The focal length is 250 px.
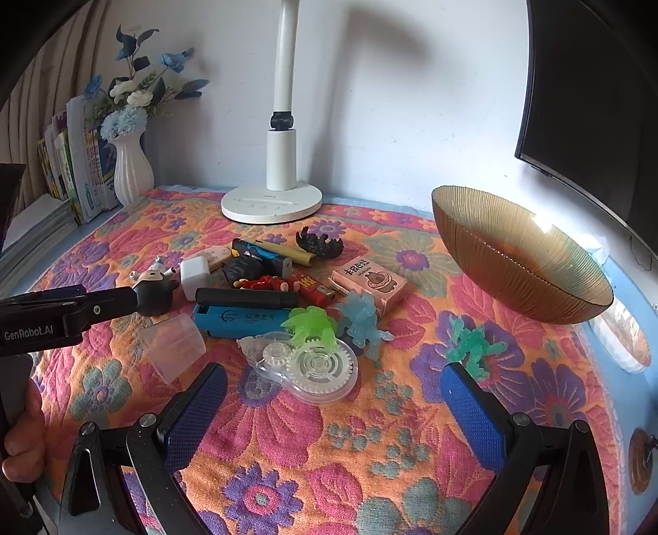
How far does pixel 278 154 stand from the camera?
0.341m

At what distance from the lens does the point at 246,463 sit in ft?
0.358

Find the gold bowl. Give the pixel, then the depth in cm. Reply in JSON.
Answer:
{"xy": [518, 255], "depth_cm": 31.0}

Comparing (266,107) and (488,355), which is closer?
(488,355)

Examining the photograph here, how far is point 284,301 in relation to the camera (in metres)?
0.183

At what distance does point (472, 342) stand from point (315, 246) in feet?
0.567

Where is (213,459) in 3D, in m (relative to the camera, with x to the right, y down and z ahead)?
(-0.065, 0.092, 0.107)

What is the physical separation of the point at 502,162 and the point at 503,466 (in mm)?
486

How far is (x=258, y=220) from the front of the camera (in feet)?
1.019

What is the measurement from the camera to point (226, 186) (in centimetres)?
47.4

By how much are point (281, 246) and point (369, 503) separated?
0.771ft

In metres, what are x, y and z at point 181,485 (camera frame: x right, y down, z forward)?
(-0.082, 0.106, 0.089)

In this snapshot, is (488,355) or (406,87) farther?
(406,87)

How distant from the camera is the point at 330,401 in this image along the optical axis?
0.461 ft

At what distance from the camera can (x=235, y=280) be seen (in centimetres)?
19.9

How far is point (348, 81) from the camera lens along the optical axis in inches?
12.47

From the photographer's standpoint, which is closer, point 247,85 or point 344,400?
point 344,400

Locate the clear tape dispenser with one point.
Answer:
(308, 366)

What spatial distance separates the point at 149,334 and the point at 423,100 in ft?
1.558
